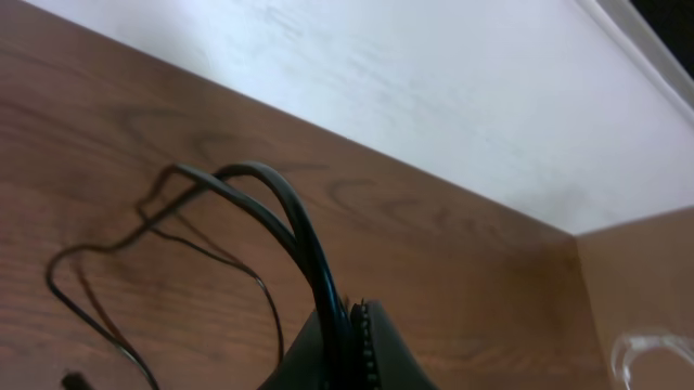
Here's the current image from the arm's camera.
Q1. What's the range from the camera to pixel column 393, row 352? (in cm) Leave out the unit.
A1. 6.6

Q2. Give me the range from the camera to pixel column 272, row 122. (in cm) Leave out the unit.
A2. 52.8

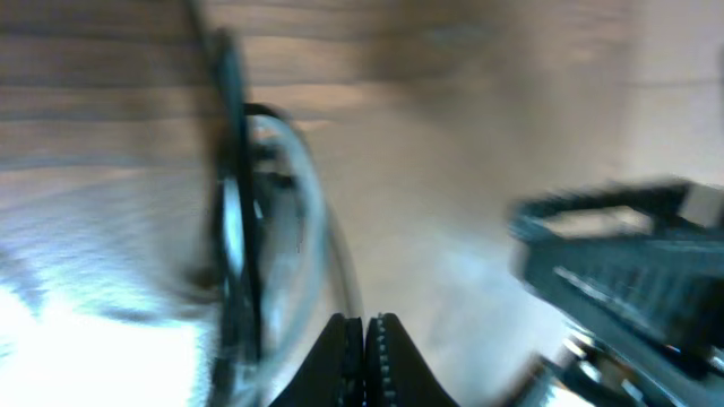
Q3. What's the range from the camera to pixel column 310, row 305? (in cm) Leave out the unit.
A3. 23.4

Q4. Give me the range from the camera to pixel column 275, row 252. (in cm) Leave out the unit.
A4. 20.9

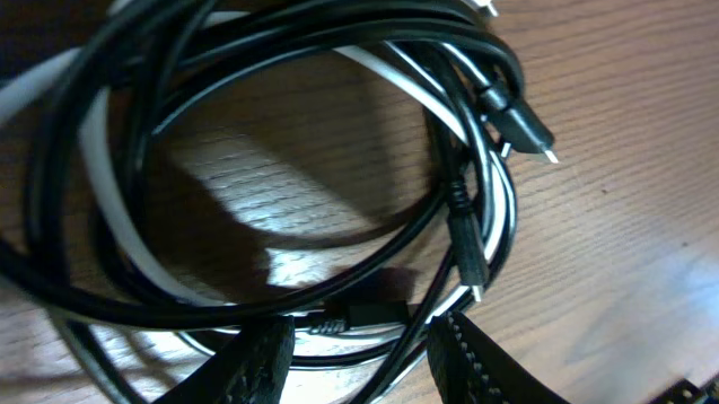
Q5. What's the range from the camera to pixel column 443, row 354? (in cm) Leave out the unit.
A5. 9.2

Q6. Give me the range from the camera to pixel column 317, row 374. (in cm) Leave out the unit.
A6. 12.7

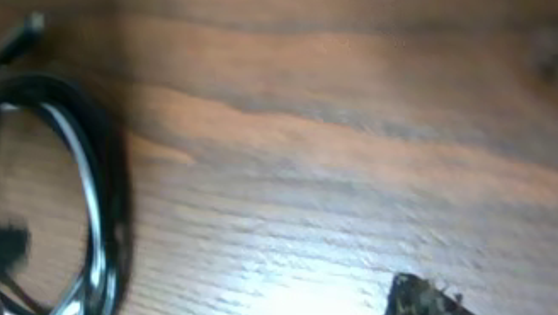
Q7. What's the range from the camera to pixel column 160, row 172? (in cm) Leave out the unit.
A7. 19.9

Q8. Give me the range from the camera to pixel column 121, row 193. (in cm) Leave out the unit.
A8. 20.7

